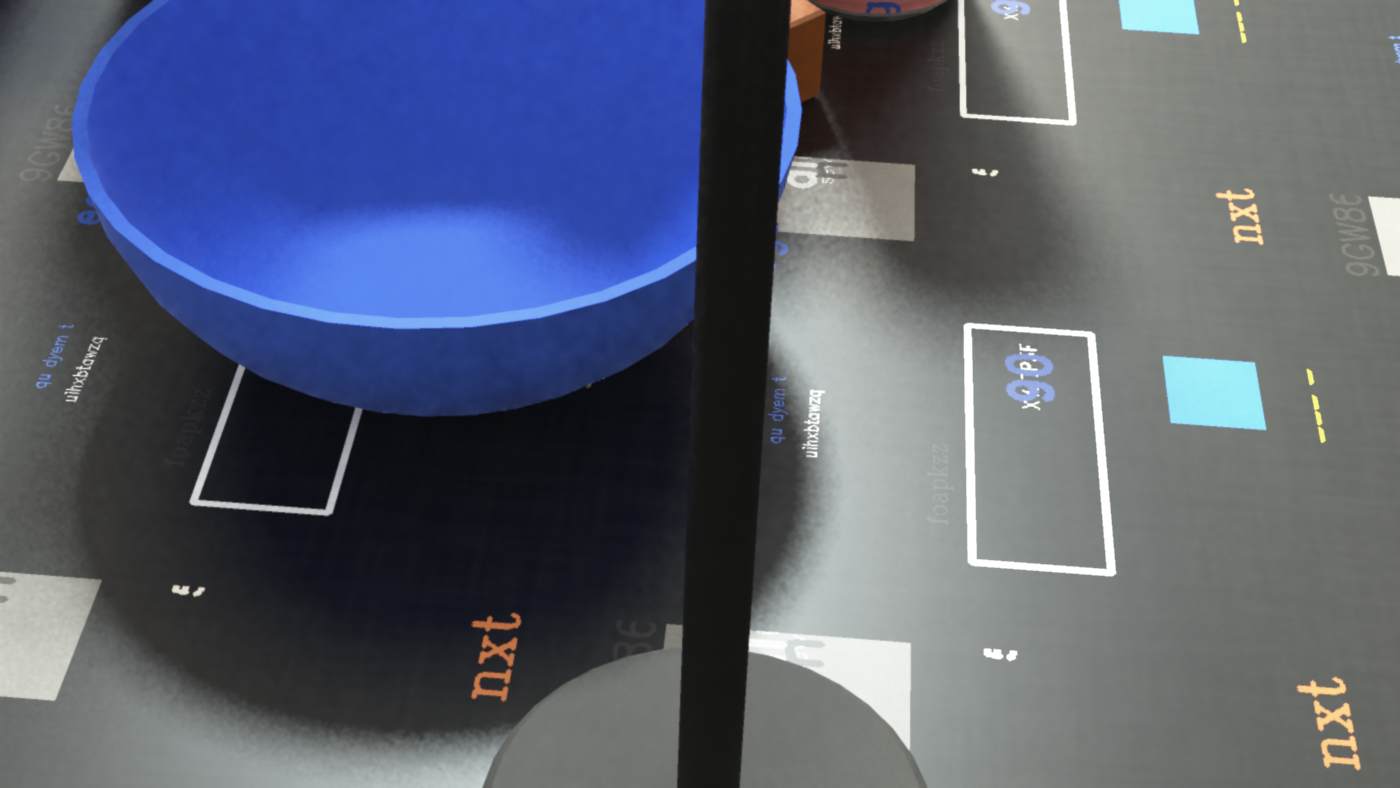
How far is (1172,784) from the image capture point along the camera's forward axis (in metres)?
0.40

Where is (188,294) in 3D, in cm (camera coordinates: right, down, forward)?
(-9.7, -1.9, 41.4)

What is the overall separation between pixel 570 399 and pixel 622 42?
0.310 feet

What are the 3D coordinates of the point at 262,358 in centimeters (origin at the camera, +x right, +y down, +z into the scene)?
(-8.4, -0.7, 42.0)

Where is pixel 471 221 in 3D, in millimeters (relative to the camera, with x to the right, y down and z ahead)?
(-53, -40, 507)

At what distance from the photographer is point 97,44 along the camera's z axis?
0.56 metres

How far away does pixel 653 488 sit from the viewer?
44.9 centimetres

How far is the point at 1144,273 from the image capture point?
507mm

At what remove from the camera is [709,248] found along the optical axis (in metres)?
0.29

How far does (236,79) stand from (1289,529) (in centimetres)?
25.2

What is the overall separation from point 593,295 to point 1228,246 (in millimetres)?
179

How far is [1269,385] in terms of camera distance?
1.569 ft

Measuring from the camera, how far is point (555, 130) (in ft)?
1.70

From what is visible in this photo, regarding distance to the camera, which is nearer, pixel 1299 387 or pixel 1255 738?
pixel 1255 738

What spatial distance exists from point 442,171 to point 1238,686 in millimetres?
221

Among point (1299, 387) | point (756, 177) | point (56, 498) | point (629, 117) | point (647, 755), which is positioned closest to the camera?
point (756, 177)

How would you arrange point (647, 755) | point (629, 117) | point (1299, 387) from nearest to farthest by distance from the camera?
point (647, 755) → point (1299, 387) → point (629, 117)

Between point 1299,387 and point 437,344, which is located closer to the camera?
point 437,344

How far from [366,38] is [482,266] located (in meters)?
0.07

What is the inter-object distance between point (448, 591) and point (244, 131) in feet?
0.45

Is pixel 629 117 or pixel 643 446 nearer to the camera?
pixel 643 446

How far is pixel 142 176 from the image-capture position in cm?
47.1

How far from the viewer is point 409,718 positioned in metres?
0.40
